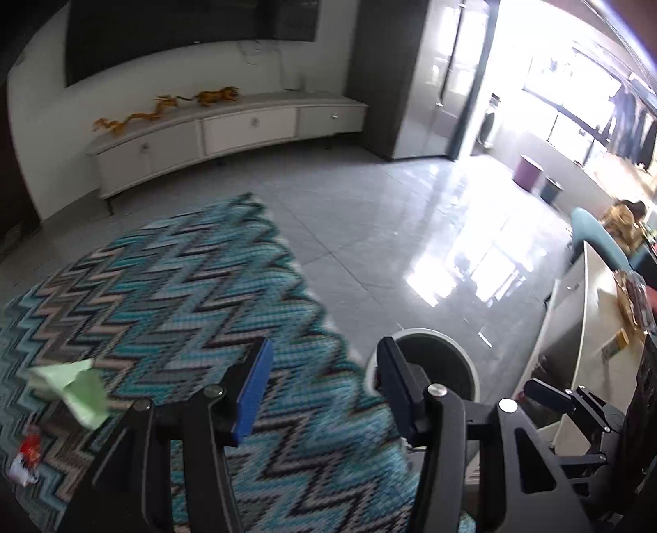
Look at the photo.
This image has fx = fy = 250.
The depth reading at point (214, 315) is 22.7 cm.
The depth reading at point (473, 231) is 129.0 cm.
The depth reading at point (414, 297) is 90.3 cm.
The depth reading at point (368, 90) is 149.7 cm.
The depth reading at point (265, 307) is 24.0 cm.
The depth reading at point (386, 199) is 132.8 cm.
